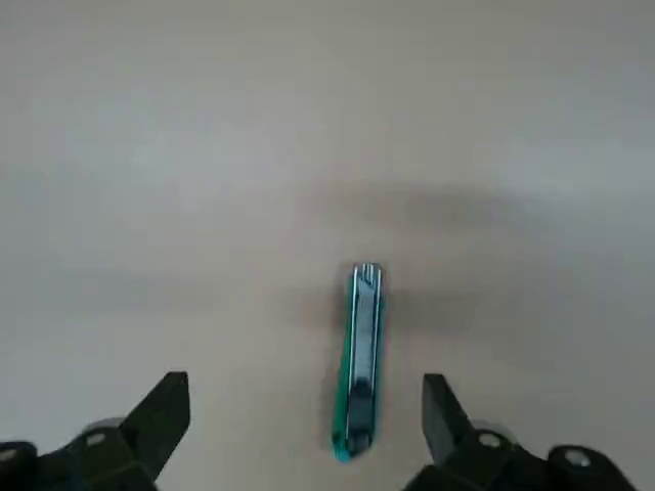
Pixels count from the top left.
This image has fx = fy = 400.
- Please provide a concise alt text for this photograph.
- A slim teal and metallic object lies on a pale surface, with two black gripper fingers visible at the lower edge.
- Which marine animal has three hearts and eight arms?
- The octopus has three hearts and eight arms.
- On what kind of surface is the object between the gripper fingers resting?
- The object is resting on a plain, pale, smooth surface.
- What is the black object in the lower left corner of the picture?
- It is one of the fingers of the gripper.
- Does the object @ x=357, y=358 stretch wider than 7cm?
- No
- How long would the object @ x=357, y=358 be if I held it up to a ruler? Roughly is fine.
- 17cm
